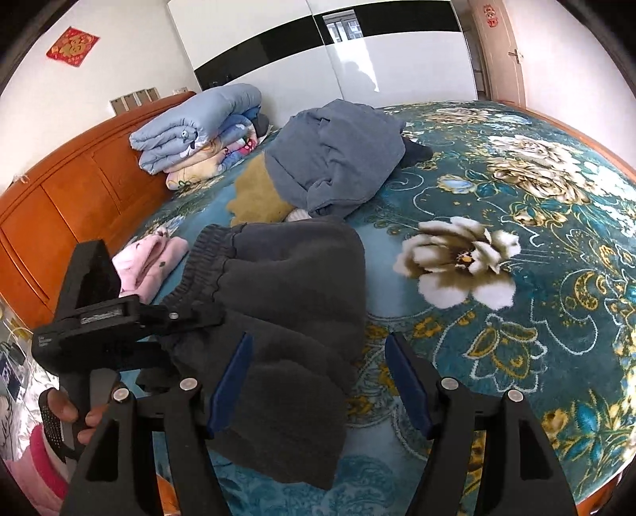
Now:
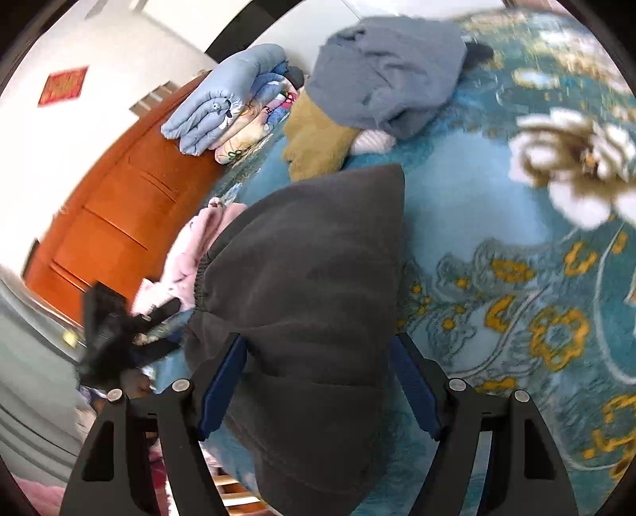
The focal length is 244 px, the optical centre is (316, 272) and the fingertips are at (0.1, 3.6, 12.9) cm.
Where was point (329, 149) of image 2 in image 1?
[267, 215]
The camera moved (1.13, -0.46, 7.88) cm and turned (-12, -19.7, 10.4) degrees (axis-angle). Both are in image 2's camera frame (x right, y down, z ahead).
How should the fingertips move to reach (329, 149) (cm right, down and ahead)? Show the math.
Same point in image 1: (267, 215)
Lens distortion: too large to triangulate
Estimated depth ≈ 29.6 cm
Right of the camera ≈ 1.7 cm
Down from the camera ≈ -16.4 cm
Offset = (right, down, depth) - fingertips = (1.7, -16.4, 29.6) - (0.1, 3.6, 12.9) = (1.6, -20.0, 16.7) cm
Between the fingers? no
